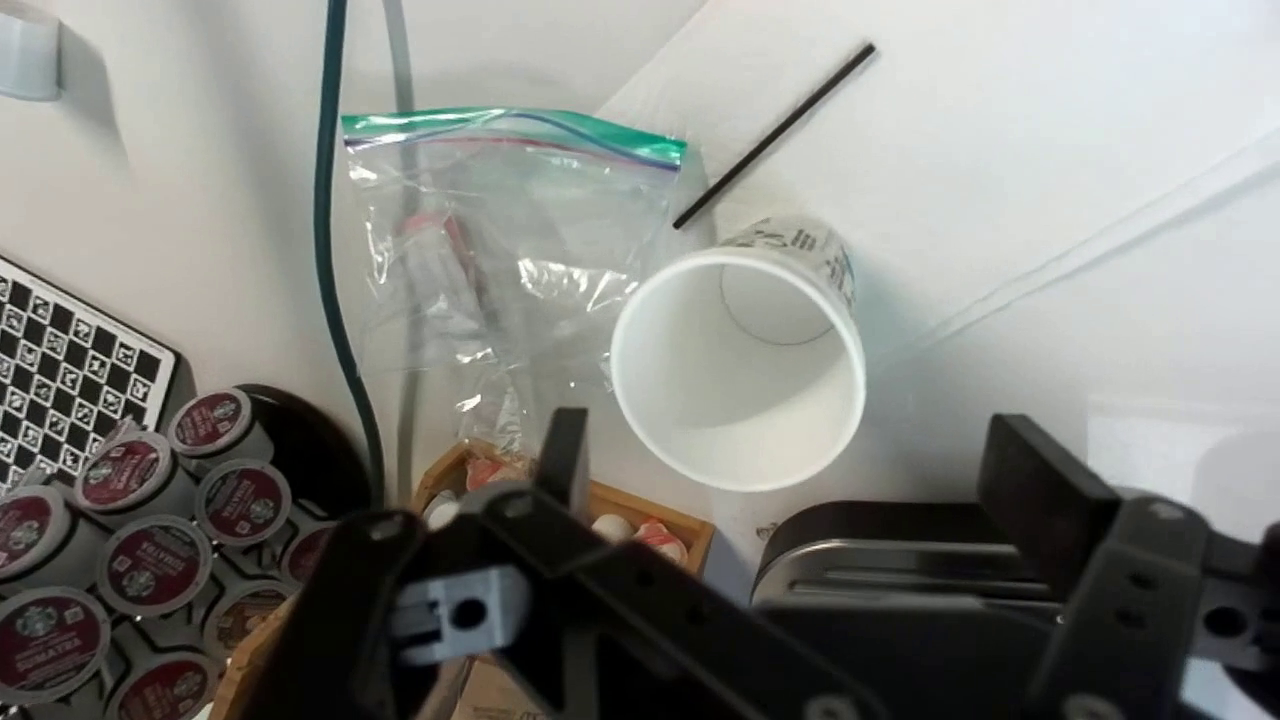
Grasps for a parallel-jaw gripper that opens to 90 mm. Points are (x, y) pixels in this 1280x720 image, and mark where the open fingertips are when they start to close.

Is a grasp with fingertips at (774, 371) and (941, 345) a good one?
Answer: Yes

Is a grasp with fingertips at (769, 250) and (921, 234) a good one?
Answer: No

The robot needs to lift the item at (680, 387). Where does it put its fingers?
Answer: [[813, 320], [900, 307]]

